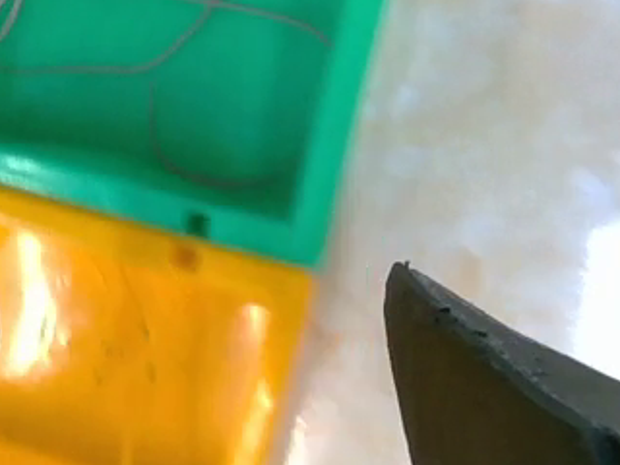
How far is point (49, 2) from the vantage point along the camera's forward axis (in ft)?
0.93

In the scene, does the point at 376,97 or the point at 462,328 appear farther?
the point at 376,97

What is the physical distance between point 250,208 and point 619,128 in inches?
5.34

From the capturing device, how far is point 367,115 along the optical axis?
0.911 feet

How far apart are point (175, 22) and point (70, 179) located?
98 mm

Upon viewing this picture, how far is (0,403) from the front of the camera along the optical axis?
0.960 feet

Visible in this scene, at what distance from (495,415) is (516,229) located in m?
0.18

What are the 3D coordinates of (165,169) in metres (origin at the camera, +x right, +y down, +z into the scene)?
(-0.054, -0.024, 0.282)

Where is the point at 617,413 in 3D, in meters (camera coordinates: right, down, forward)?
(0.033, 0.019, 0.088)

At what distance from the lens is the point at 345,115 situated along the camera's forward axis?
20.0 cm

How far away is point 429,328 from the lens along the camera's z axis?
128 mm

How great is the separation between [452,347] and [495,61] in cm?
17.9

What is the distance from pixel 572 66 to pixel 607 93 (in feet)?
0.05

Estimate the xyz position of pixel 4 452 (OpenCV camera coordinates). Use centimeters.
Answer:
(-11.7, 8.5, 28.4)

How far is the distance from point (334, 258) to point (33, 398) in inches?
5.10

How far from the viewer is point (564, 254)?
0.898 feet

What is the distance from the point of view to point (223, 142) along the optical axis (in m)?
0.28

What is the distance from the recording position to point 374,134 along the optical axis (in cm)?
27.8

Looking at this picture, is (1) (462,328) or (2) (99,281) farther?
(2) (99,281)

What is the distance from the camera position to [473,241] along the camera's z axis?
276 mm
